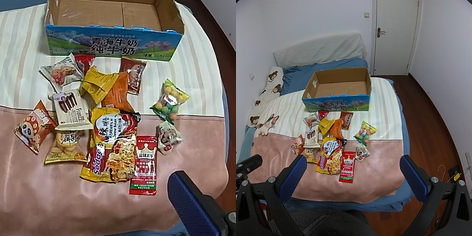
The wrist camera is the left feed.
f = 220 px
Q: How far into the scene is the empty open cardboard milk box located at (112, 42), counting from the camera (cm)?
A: 45.3
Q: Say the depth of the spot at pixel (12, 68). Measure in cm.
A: 44.9
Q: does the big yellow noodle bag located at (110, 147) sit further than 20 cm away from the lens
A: yes
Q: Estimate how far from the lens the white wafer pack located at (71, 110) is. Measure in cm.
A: 43.3
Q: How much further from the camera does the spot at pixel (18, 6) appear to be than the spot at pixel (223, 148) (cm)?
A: 52.8
